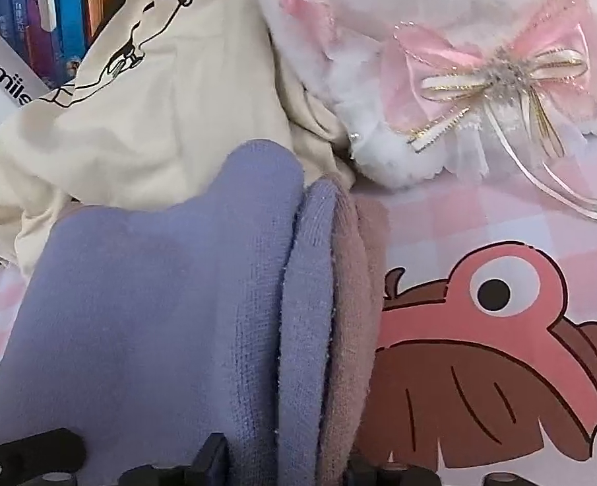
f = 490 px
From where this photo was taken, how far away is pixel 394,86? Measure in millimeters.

204 millimeters

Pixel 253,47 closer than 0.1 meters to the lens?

No

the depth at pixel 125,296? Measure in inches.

7.5 inches

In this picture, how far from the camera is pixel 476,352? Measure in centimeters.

17.3 centimeters

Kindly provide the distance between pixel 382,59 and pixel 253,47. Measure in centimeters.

7.5 centimeters

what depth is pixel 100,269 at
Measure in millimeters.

202 millimeters

